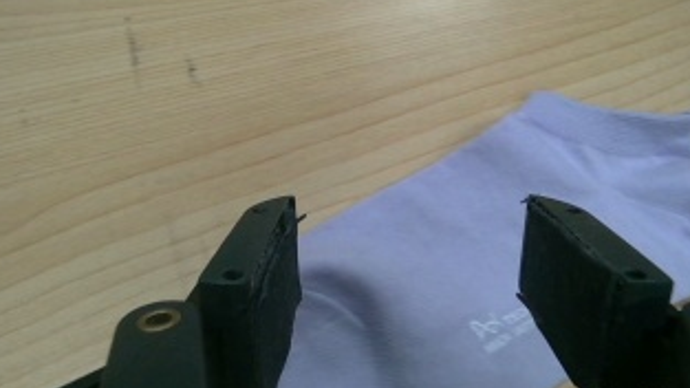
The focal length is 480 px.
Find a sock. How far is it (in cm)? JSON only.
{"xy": [422, 360], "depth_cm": 13.9}
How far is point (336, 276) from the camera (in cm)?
14.7
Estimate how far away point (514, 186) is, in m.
0.17
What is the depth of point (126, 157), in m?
0.17
